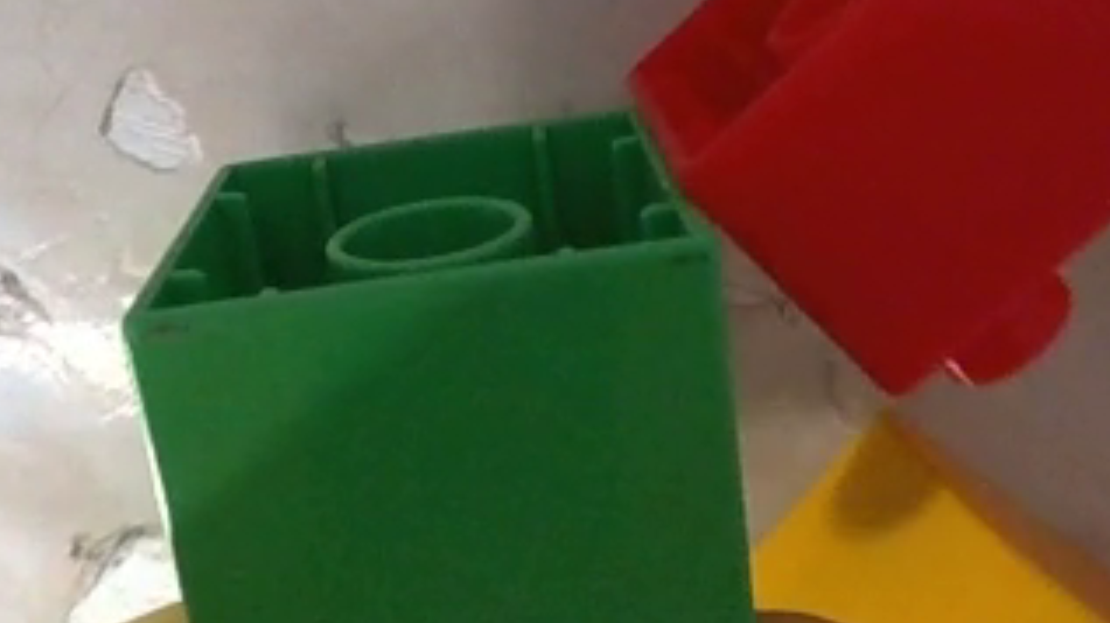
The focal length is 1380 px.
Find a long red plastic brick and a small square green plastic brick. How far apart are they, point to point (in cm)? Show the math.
Long red plastic brick: at (1024, 22), depth ≈ 7.4 cm
Small square green plastic brick: at (435, 362), depth ≈ 7.5 cm
Offset in the image plane ≈ 3.7 cm
Depth offset = 7.5 − 7.4 = 0.1 cm
Straight-line distance = √(offset in the image plane² + depth offset²) = √(3.7² + 0.1²) = 3.7 cm
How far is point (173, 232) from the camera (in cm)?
11.0
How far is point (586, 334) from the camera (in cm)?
7.4
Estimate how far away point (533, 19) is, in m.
0.106
